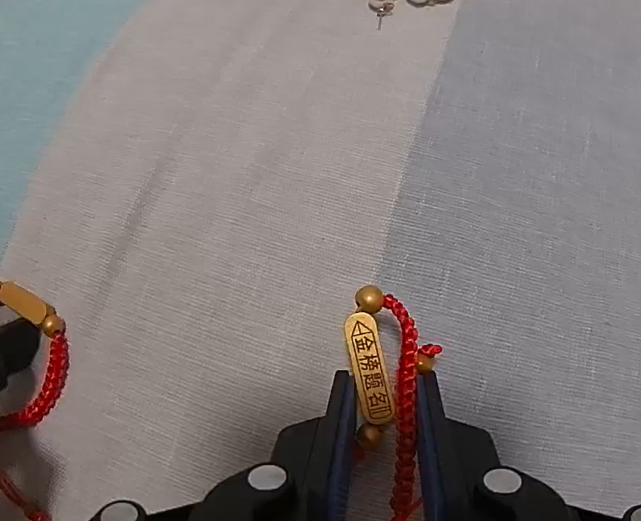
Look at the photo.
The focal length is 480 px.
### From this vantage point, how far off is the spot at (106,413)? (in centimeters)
13.6 cm

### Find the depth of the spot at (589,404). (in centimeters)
12.8 cm

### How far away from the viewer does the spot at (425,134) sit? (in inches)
6.6 in

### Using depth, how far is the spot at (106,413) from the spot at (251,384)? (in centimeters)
5.0 cm

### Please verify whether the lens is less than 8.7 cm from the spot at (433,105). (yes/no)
No

